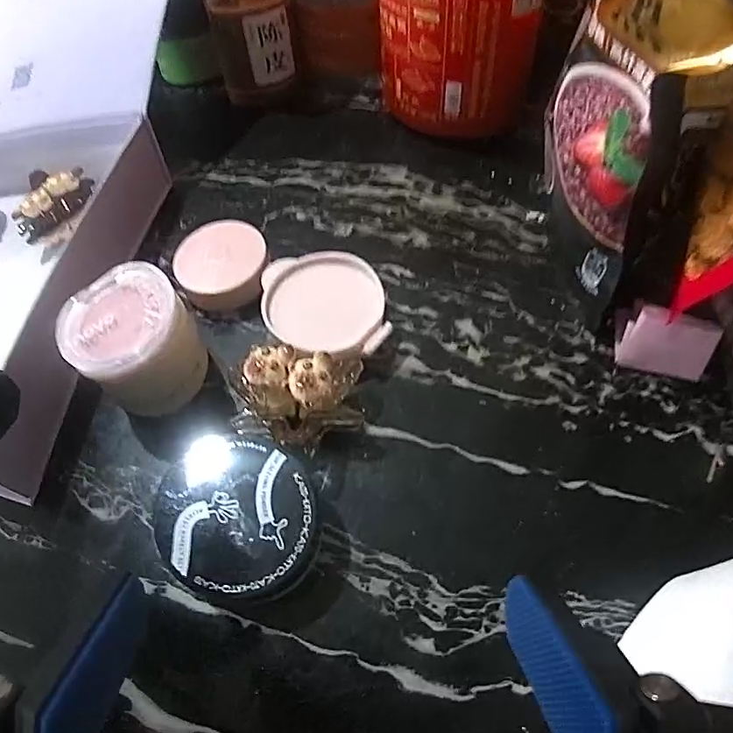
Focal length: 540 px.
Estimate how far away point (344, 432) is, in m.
0.25
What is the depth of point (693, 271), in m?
0.18
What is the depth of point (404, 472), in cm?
23.8
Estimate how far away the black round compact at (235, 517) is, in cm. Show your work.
True span ≈ 6.7 cm
Edges: (197, 595), (273, 443)
Apparent span = √((273 - 197)² + (595 - 443)²) = 170 px
Distance from the camera = focal length · true span / apparent span = 540 · 6.7 / 170 = 21.3 cm
